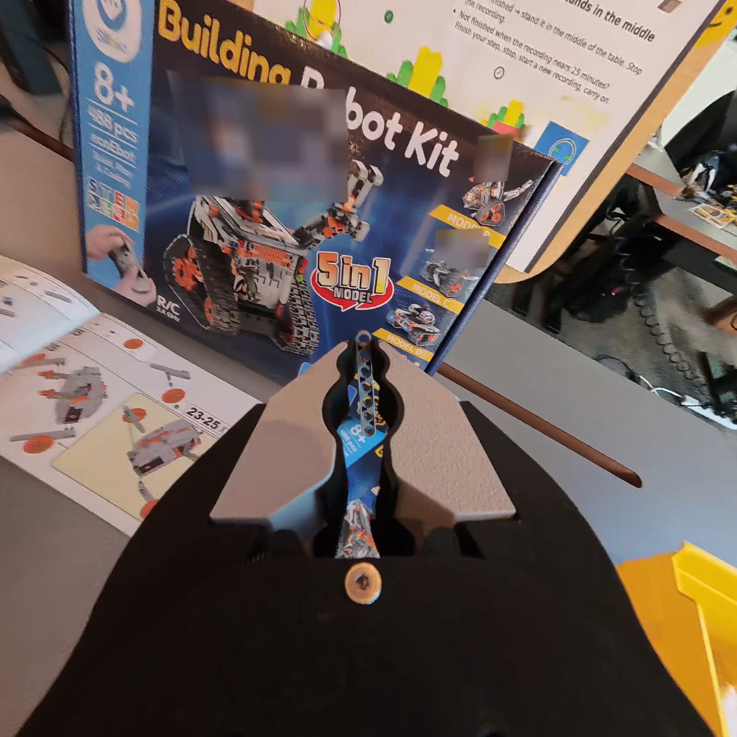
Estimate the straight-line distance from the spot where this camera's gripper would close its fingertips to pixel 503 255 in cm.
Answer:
11.2

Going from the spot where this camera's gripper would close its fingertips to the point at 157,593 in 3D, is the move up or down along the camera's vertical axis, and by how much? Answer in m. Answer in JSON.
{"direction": "down", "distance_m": 0.051}

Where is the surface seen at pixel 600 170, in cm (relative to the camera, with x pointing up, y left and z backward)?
(14.2, -16.7, -22.2)

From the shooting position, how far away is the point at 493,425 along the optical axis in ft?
0.284

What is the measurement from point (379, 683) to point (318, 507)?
3.3cm

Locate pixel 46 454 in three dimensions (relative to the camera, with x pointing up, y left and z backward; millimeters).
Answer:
(-61, 228, -219)

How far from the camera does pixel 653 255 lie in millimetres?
1286

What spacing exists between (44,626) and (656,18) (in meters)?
0.501

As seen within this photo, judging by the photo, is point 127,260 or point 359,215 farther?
point 127,260

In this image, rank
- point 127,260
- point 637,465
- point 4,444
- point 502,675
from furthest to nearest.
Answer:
point 637,465, point 127,260, point 4,444, point 502,675

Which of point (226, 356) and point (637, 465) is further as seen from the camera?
point (637, 465)

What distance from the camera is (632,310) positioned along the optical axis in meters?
2.036

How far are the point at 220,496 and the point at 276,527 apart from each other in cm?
1.5

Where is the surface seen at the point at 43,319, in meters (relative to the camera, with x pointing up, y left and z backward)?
(0.041, 0.276, -0.262)

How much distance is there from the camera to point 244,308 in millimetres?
256

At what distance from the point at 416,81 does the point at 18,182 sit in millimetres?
456

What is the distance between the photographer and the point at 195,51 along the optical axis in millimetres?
188

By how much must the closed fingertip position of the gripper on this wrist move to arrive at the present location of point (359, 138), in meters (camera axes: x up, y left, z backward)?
(0.125, 0.004, -0.033)

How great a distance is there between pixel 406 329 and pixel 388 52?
200 mm

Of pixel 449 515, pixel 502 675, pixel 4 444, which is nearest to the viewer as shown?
pixel 502 675

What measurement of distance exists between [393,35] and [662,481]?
0.515 meters

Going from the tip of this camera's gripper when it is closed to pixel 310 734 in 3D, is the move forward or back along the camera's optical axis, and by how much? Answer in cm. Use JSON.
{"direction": "back", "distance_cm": 11.6}

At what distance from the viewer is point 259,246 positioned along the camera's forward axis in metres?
0.229

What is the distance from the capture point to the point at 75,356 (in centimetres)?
25.7

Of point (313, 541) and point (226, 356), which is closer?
point (313, 541)

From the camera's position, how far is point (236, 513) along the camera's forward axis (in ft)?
0.212

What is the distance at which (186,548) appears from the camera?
0.059 meters
